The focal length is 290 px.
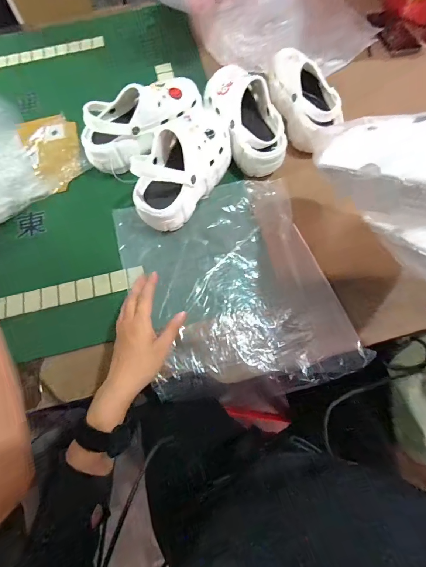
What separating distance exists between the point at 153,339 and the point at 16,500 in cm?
20.2

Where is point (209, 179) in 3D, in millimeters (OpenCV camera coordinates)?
(-6, -191, 538)

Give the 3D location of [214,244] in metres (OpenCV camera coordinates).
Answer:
(0.003, -0.071, 0.535)

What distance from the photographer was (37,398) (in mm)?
454

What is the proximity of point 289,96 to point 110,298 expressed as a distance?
524 mm

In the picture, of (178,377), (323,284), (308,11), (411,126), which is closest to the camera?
(411,126)

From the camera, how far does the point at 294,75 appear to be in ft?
1.852

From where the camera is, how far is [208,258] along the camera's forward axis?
525 mm

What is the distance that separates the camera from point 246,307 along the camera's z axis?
1.637ft

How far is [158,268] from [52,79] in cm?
76.4

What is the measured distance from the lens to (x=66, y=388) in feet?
1.483

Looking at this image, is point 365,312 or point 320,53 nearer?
point 365,312

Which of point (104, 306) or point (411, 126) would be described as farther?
point (104, 306)

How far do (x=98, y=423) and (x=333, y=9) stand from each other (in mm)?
1047

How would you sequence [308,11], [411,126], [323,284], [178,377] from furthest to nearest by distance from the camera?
[308,11] > [323,284] > [178,377] > [411,126]

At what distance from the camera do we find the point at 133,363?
34.9cm

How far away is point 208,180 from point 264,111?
0.181 meters

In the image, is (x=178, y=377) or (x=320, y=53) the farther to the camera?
(x=320, y=53)

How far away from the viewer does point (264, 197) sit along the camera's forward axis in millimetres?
578

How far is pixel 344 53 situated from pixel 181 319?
82.3cm

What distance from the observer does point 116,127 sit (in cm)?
52.2

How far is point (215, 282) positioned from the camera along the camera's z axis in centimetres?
51.0

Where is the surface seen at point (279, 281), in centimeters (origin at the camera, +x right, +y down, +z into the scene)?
(11.9, -0.4, 52.3)
